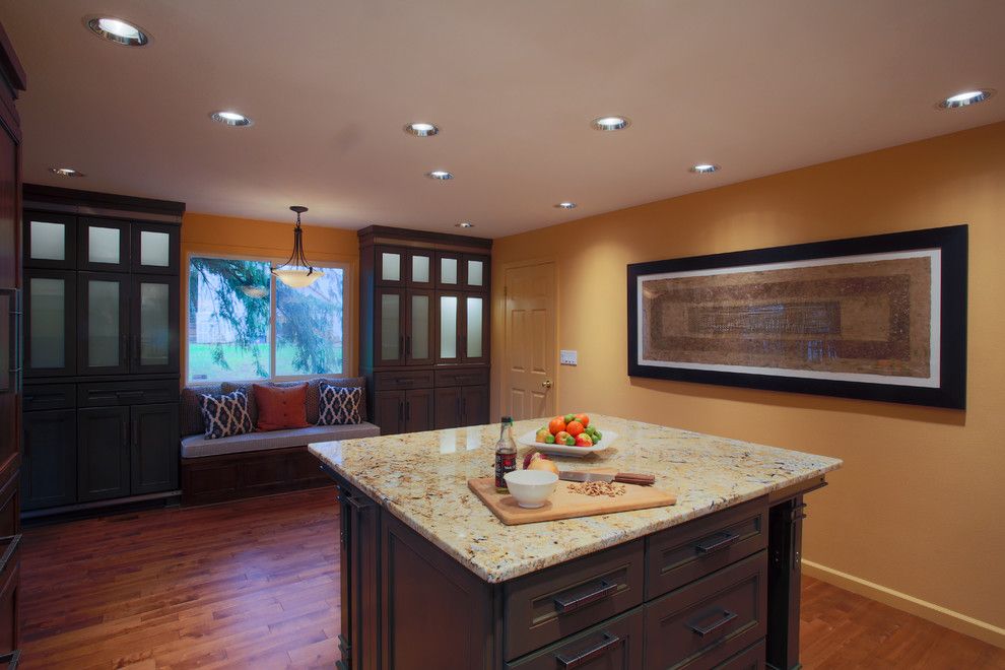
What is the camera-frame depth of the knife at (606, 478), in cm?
178.2
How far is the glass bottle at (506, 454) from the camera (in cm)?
165.4
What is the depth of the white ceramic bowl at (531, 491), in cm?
147.6
